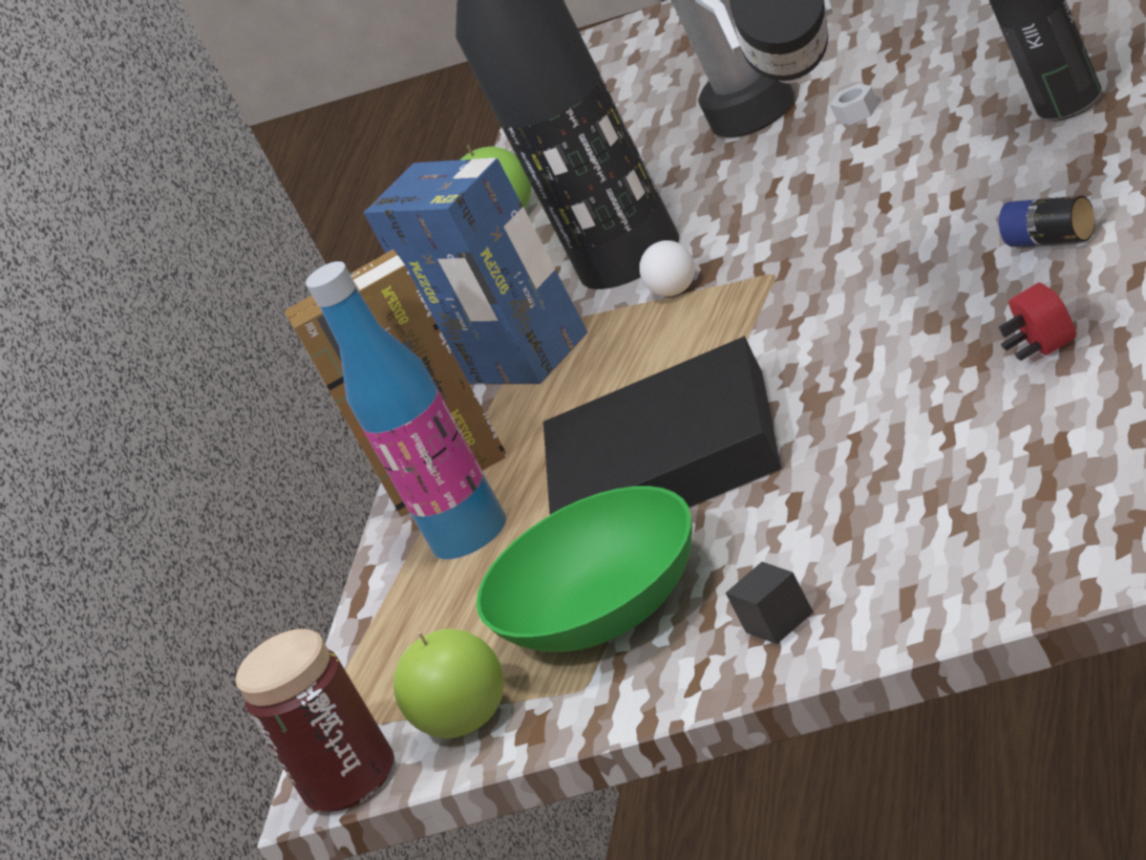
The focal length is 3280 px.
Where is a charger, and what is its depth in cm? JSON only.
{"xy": [1037, 322], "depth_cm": 220.3}
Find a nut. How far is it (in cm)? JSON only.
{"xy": [854, 104], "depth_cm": 265.0}
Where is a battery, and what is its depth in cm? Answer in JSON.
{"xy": [1047, 221], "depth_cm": 232.5}
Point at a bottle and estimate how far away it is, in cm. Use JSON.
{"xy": [408, 424], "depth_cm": 229.4}
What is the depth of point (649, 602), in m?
2.126
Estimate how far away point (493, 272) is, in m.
2.478
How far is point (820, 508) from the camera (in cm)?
218.8
